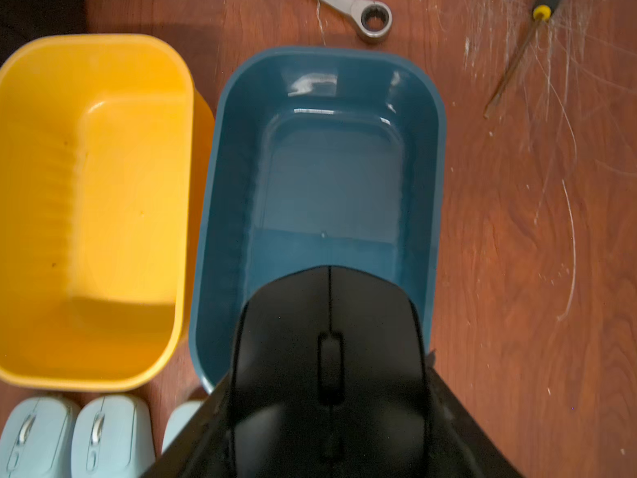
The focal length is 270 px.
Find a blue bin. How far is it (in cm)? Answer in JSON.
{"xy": [325, 190], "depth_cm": 25.2}
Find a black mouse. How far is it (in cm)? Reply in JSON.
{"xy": [293, 363], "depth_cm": 6.9}
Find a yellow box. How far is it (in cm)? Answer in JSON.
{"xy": [100, 124], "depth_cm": 26.5}
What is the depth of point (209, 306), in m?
0.20
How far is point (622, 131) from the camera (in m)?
0.25
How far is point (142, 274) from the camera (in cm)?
25.5
